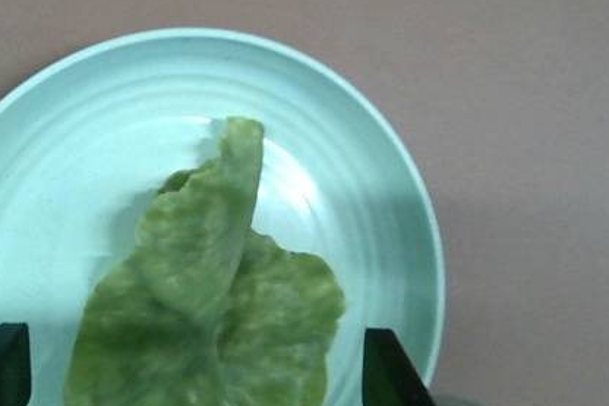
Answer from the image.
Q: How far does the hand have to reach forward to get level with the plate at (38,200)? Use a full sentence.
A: The approach-axis offset between the TCP and the plate at (38,200) is 0.043 meters.
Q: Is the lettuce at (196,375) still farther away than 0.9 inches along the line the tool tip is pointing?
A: Yes.
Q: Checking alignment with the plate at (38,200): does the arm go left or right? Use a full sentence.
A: In the photo, the plate at (38,200) is found to the left of the gripper.
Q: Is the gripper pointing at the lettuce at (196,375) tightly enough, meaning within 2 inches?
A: Yes.
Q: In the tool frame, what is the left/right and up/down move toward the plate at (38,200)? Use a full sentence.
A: The sideways and vertical offset from the gripper's axis to the plate at (38,200) is 0.060 meters to the left and 0.037 meters up.
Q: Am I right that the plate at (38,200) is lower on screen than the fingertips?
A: No.
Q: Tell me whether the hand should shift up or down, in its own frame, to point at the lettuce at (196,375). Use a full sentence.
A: To aim directly at the lettuce at (196,375), the end effector must shift, in its own frame, down.
